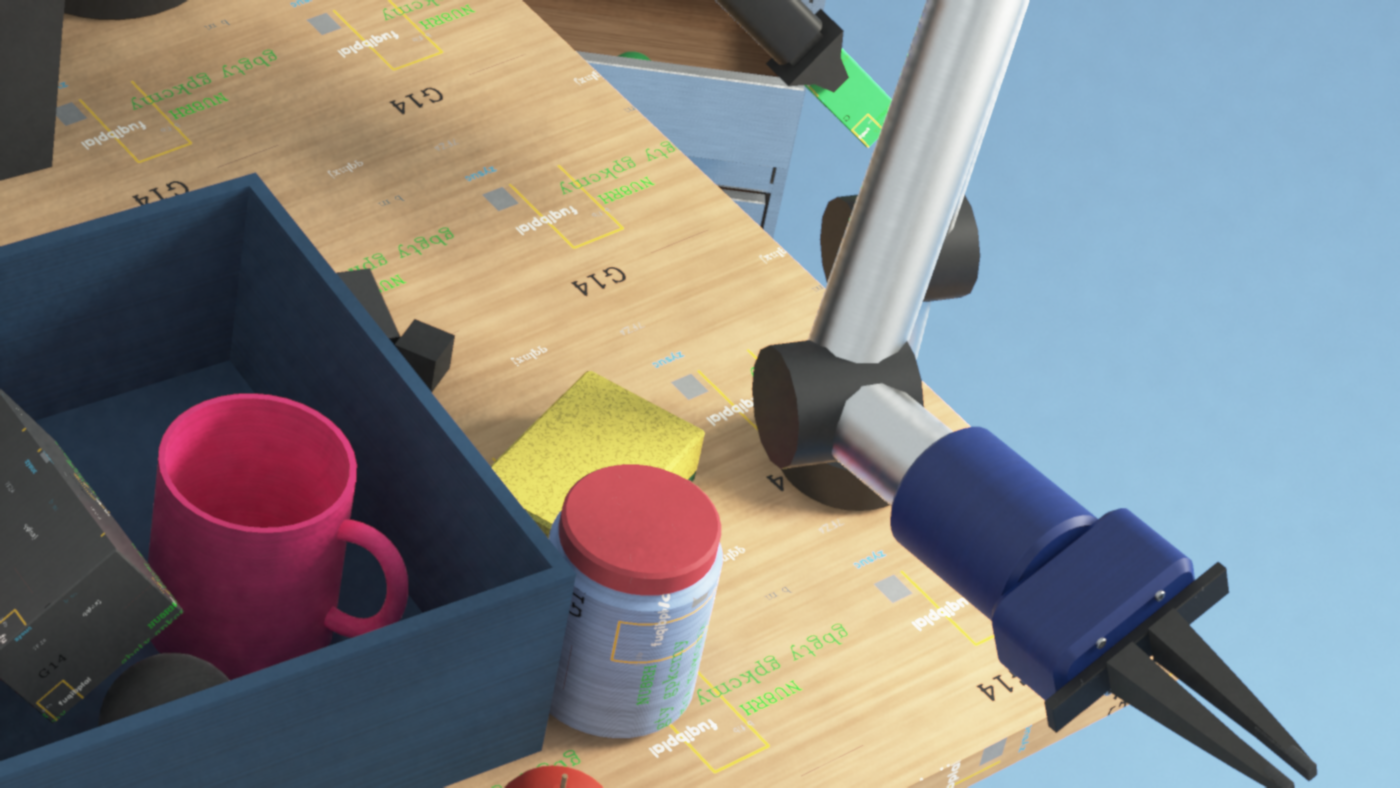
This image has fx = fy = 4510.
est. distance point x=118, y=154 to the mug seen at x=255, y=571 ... 0.40 m
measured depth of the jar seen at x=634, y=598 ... 2.07 m
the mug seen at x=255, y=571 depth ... 2.07 m
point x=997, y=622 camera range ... 1.92 m
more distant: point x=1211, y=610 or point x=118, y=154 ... Point x=1211, y=610
